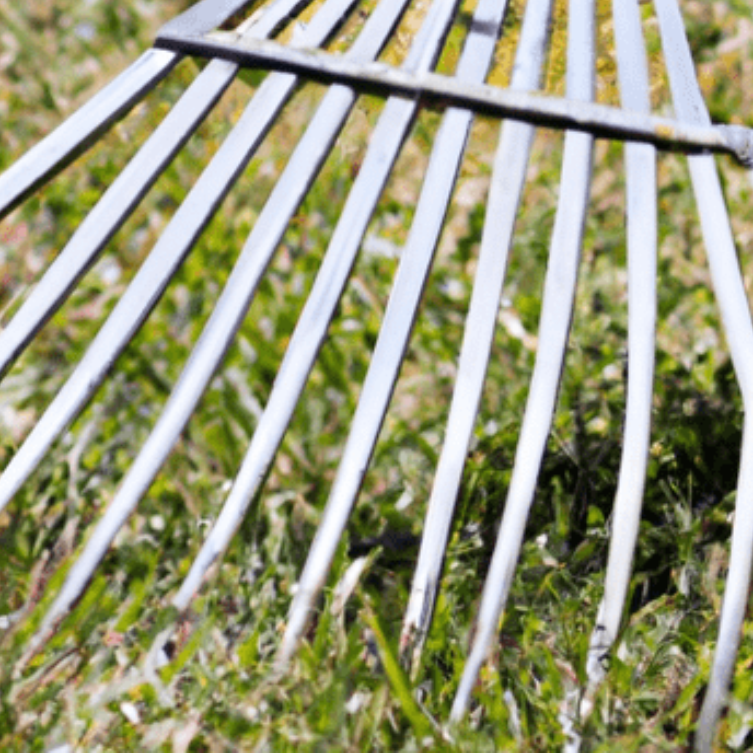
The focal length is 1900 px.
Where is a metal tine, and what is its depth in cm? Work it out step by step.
Position in the image: (543, 375)
Opposite edges: (458, 716), (589, 47)
Span in the image = √((589 − 458)² + (716 − 47)²) = 682 px
Physical span ≈ 19.7 cm
Distance from the camera = focal length × physical span / span in the image = 1900 × 19.7 / 682 = 54.9 cm
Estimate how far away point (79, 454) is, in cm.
68.5
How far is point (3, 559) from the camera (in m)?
0.648
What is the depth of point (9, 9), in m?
0.907
